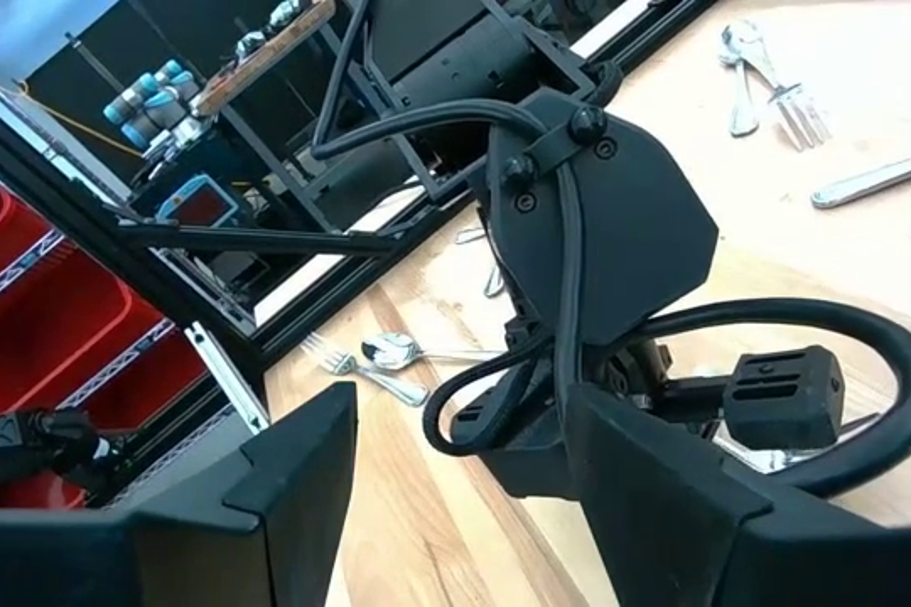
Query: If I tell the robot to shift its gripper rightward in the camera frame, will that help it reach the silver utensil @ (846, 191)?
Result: Yes
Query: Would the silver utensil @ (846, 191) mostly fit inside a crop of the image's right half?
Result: Yes
